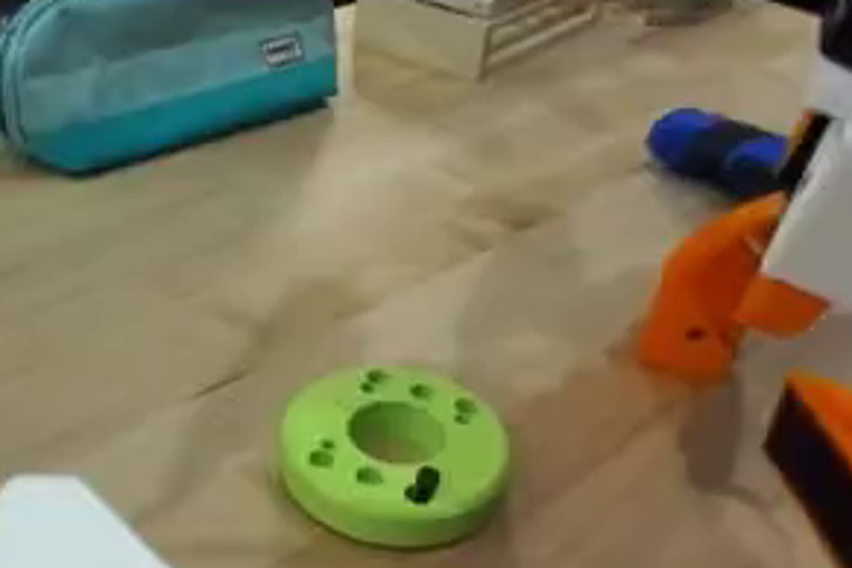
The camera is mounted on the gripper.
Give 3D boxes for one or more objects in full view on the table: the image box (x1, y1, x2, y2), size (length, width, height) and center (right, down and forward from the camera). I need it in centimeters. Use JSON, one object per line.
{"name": "green round disc", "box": [278, 366, 509, 548], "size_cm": [8.3, 8.1, 2.5], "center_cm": [-1.3, 6.8, 40.6]}

